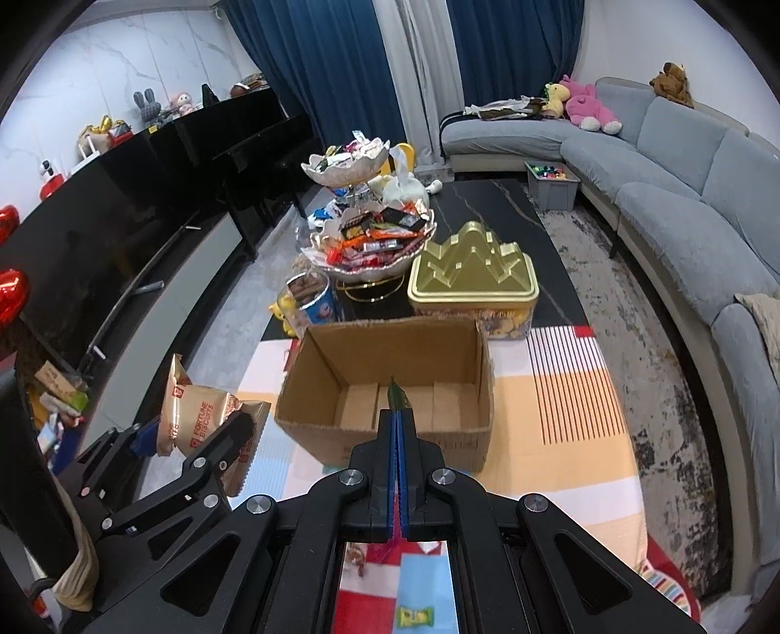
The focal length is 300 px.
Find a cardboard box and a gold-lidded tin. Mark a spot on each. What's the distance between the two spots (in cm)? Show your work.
Cardboard box: pixel (334, 390), depth ≈ 46.8 cm
Gold-lidded tin: pixel (472, 276), depth ≈ 42.9 cm
Difference in the image plane ≈ 27.5 cm
Depth difference = 46.8 − 42.9 = 3.9 cm
Distance = √(difference in the image plane² + depth difference²) = √(27.5² + 3.9²) = 27.8 cm
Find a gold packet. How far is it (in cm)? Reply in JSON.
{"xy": [193, 410], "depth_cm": 13.4}
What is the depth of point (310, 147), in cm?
203.2
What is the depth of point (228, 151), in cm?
123.1
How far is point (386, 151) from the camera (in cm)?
54.3
